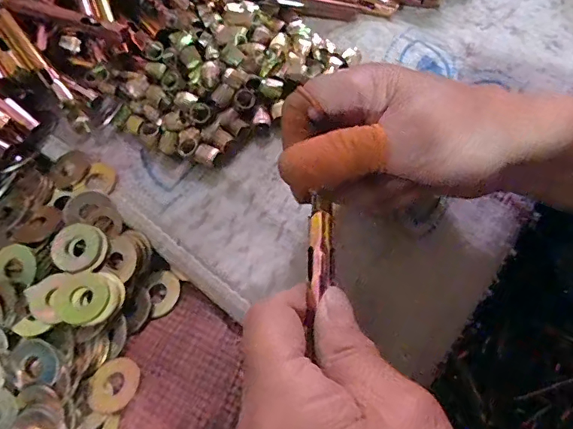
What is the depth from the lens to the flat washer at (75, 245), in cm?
24.2
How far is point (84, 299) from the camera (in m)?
0.227
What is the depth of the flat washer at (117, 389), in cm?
21.9
